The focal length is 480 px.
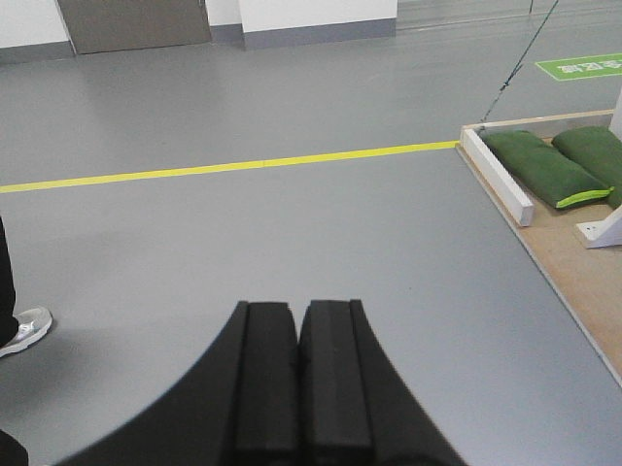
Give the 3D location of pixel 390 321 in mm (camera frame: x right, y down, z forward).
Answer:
(229, 277, 1217)

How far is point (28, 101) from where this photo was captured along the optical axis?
2668 millimetres

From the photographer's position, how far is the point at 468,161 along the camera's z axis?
1.771 metres

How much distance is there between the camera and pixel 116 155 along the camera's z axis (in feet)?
6.793

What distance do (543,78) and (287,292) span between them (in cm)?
178.3

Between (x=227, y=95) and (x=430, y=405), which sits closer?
(x=430, y=405)

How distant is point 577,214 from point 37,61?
326.5 cm

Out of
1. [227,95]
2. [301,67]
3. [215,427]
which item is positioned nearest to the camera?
[215,427]

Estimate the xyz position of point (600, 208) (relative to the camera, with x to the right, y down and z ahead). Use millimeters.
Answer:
(910, -11, 1472)

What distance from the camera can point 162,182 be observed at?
186.5cm

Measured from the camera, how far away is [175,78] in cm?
276.2

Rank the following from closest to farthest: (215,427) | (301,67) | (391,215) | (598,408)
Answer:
(215,427) → (598,408) → (391,215) → (301,67)

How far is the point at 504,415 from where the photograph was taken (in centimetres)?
100.0

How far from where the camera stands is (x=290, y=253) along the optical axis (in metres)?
1.458

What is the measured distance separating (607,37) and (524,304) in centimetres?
217.8

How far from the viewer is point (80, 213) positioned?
1736 millimetres

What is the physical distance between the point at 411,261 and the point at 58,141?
172.7 cm

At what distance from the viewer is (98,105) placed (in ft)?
8.331

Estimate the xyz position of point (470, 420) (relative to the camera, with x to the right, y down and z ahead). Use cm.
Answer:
(35.2, 42.9, 99.7)

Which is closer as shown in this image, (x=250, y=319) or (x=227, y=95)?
(x=250, y=319)

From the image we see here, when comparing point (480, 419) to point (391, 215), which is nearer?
point (480, 419)

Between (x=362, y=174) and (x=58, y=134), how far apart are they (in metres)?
1.479

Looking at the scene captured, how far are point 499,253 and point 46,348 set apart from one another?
124.4 cm
